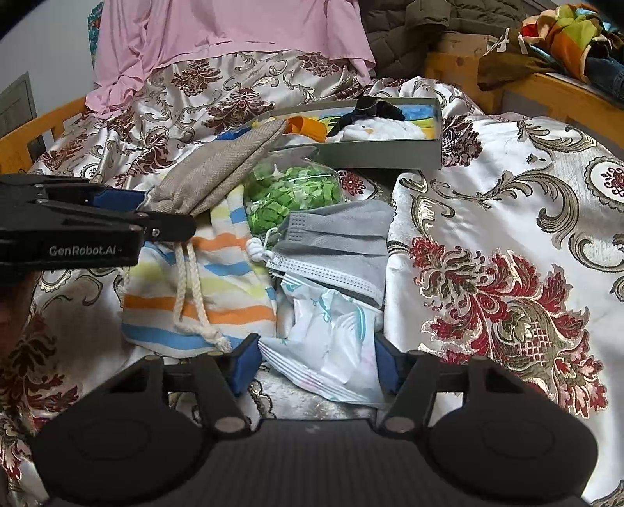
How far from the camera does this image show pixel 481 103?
1.483ft

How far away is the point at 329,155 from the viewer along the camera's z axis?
1.037 feet

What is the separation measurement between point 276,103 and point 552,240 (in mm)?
625

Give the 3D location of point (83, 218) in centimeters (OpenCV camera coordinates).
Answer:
(-10.5, -2.4, 9.8)

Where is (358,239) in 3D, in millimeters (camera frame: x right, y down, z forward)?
(31, -23, 205)

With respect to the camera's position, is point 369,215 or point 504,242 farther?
point 504,242

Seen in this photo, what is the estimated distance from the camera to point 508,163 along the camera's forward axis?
0.259 meters

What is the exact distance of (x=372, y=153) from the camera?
30.0 centimetres

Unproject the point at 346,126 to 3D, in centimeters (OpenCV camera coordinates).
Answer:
(4.1, -19.6, 35.6)

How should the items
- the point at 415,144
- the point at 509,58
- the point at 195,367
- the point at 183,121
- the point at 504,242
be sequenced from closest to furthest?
the point at 195,367, the point at 504,242, the point at 415,144, the point at 509,58, the point at 183,121

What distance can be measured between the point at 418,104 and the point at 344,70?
1.180ft

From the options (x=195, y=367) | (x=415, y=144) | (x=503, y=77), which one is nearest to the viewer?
(x=195, y=367)

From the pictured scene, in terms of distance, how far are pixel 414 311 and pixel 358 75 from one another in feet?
2.551

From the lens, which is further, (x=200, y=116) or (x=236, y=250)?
(x=200, y=116)

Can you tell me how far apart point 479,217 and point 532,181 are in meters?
0.079

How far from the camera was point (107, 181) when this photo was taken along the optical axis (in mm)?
394

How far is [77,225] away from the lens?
9.1 centimetres

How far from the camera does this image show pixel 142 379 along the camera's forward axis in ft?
0.240

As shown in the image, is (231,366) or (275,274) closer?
(231,366)

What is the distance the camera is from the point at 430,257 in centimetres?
22.4

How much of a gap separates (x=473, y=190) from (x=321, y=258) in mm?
221

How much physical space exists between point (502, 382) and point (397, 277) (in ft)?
0.463

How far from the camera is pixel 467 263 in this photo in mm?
218
